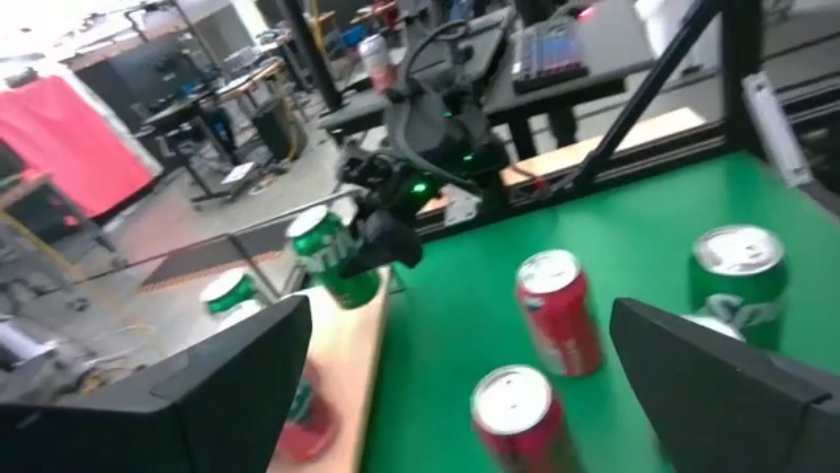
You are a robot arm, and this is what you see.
If the red can at <553, 288> were knocked directly away from the green Sprite can at <324, 247>, would it slide toward the left or right edge of the picture?

right

Would the test x > width / 2 evaluate to true for the red can at <553, 288>?

yes

